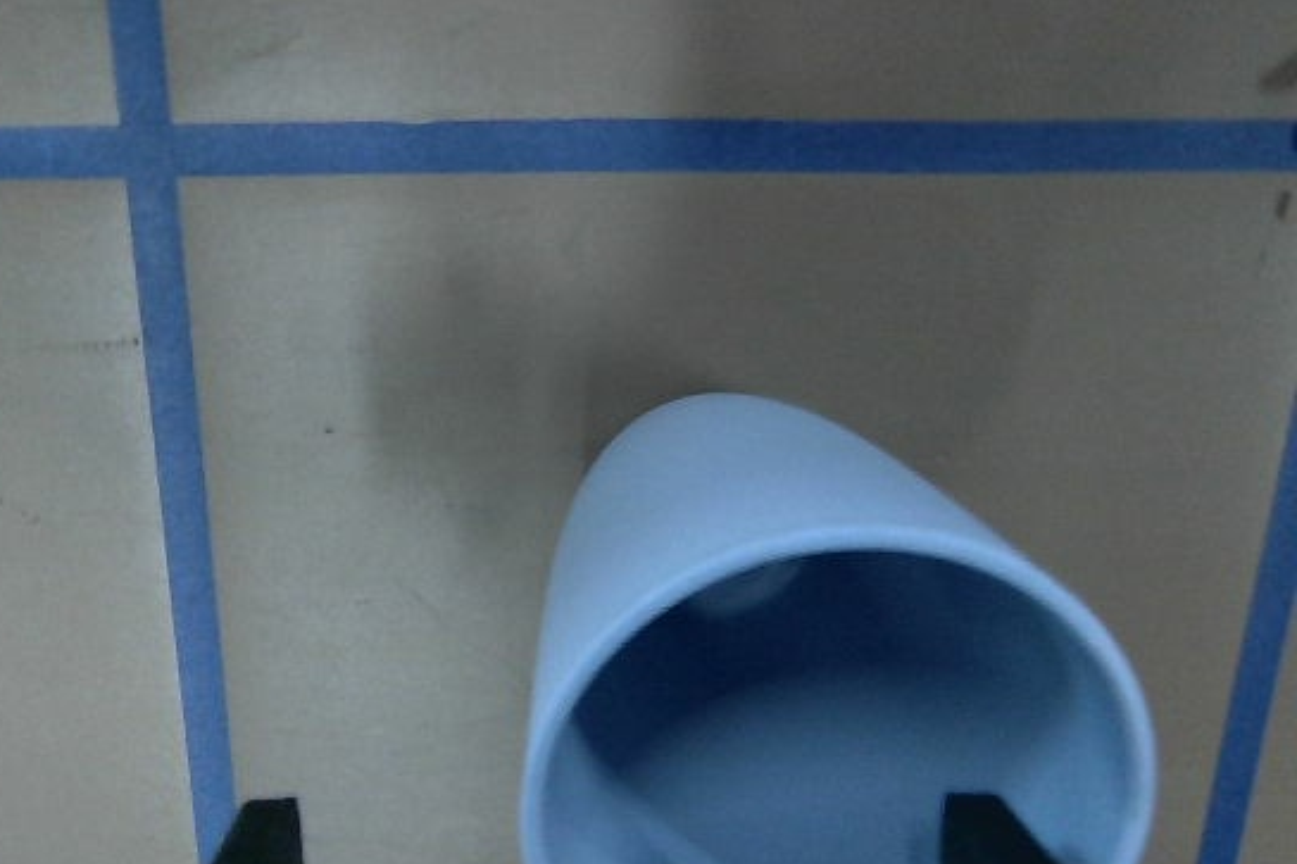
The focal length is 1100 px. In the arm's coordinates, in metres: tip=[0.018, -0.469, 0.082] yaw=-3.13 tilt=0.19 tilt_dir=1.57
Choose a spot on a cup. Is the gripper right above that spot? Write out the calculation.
Cup: pixel (760, 748)
Spot straight below the gripper: (598, 568)
Gap right in the image ≈ 0.027 m
Gap up in the image ≈ -0.013 m
Image right, in the arm's axes = (cos(yaw), sin(yaw)) = (cos(-3.13), sin(-3.13)) = (-1.000, -0.012)
Image up, in the arm's axes = (-sin(yaw), cos(yaw)) = (0.012, -1.000)
Move = gap right × image right + gap up × image up = 0.027 × (-1.000, -0.012) + (-0.013) × (0.012, -1.000) = (-0.027, 0.013) m
Target = tip + move = (0.018, -0.469) + (-0.027, 0.013) = (-0.009, -0.456) m
Distance to move = √((-0.027)² + 0.013²) = 0.030 m
Lined up (within 0.02 m)? 0.030 ≥ 0.02, so no
